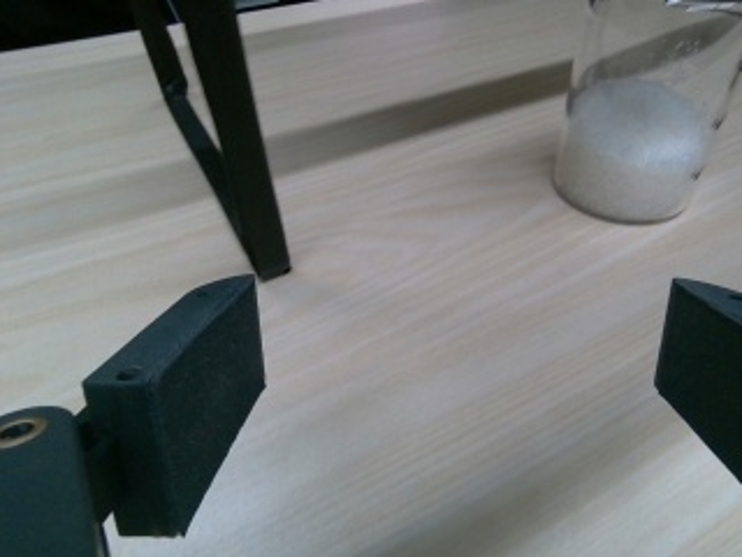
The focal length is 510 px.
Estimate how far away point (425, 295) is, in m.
0.194
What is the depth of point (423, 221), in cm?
22.8
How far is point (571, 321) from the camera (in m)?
0.184
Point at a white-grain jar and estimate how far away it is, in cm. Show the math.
Location: (650, 128)
Edge pixels: (567, 95), (726, 115)
Size in the image = √((726 − 567)² + (115 − 95)²) = 160 px
True size ≈ 6.4 cm
Distance from the camera = focal length × true size / size in the image = 510 × 6.4 / 160 = 20.4 cm
